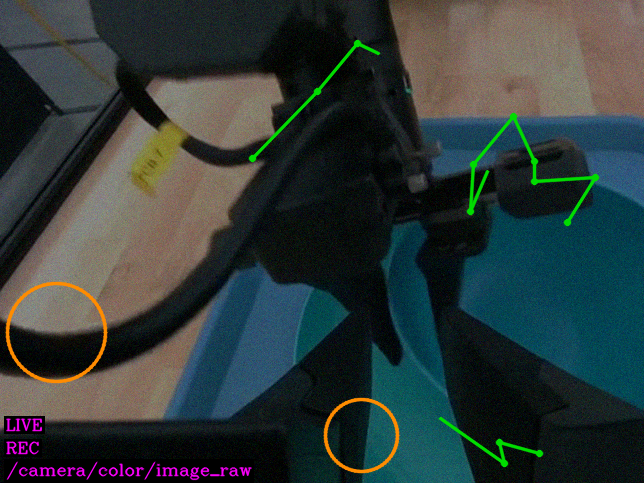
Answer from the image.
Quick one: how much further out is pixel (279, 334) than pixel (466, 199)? 136 millimeters behind.
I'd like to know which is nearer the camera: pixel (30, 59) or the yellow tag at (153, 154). The yellow tag at (153, 154) is the nearer one.
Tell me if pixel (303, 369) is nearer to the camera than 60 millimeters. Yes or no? No
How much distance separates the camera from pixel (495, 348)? 78 millimeters or so.
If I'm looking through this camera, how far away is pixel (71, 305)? That's 397 millimeters.
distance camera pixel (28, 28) Looks like 3255 millimeters.
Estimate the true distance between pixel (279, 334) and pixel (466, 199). About 187 millimeters, straight-line.
